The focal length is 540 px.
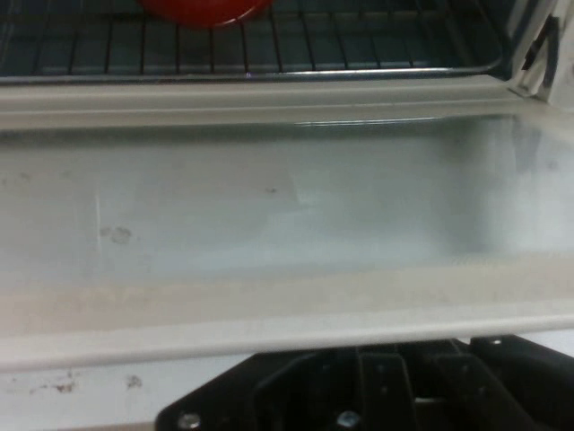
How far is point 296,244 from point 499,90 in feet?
0.61

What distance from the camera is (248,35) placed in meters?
0.41

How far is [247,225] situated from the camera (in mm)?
354

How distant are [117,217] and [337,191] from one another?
0.15 metres

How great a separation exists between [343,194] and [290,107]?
0.240 feet

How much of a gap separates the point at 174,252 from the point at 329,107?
0.15m

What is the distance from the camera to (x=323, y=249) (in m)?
0.35

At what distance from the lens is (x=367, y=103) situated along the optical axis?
38.9 cm

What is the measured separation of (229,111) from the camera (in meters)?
0.38

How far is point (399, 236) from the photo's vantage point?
356 mm

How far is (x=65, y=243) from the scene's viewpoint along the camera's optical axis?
13.38 inches

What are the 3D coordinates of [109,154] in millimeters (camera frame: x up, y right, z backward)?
(41, -122, -374)

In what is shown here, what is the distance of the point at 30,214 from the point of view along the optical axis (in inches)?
13.73

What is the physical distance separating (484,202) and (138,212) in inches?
9.12

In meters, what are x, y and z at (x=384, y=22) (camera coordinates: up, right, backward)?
(0.149, 0.075, -0.424)

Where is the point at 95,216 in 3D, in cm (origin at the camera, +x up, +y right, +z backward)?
(-0.1, -12.3, -35.1)

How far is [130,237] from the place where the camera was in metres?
0.34

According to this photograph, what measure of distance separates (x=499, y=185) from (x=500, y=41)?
10.3 cm
